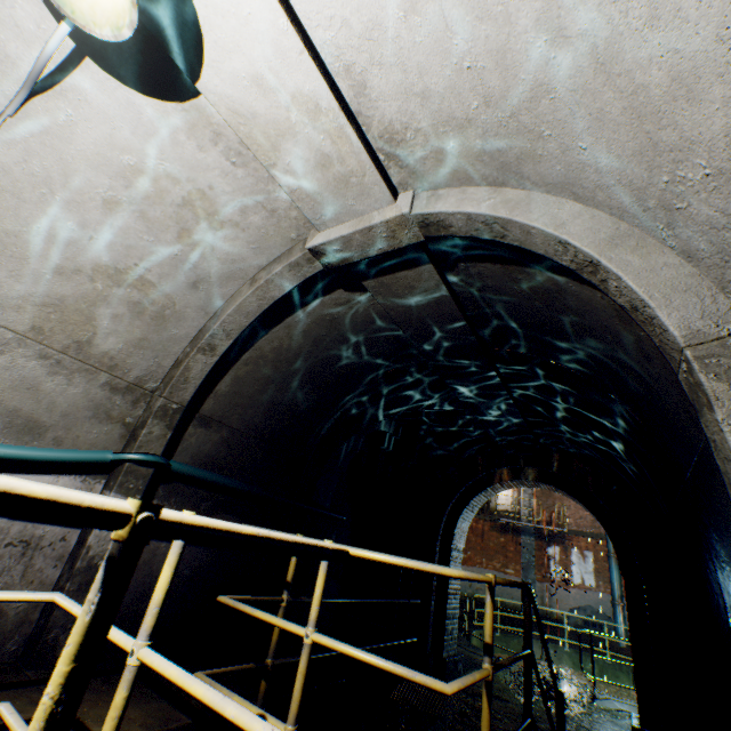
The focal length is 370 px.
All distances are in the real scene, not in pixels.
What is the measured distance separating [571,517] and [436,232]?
2193 centimetres

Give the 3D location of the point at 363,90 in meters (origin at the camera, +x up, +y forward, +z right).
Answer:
(1.76, 2.34, -0.01)

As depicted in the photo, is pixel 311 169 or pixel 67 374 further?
pixel 67 374

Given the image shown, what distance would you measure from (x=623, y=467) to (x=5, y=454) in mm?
7194

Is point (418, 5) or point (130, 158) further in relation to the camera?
point (130, 158)

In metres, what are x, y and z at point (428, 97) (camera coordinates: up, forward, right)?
(1.60, 2.18, 0.38)

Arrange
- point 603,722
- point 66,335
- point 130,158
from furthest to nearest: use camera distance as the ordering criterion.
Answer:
point 603,722, point 66,335, point 130,158

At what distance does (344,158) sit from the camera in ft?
8.84

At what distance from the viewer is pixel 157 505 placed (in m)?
0.72

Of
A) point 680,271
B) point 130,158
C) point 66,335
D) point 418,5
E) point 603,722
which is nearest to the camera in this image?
point 680,271

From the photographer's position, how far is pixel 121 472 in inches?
131

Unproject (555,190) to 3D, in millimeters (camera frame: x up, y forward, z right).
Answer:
(1019, 2125, 1106)

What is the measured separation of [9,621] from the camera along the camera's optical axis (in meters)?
2.79

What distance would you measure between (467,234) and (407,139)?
0.78 m

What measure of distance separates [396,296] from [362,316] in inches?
26.2

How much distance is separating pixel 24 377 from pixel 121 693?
2646 millimetres

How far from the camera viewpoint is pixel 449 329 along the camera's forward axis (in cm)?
440

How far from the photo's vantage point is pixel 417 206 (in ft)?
9.36

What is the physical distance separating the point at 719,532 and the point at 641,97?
9.36 feet

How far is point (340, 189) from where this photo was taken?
2934 mm

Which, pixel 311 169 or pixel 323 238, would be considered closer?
pixel 311 169

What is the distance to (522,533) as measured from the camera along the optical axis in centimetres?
1991

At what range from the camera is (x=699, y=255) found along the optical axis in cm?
150
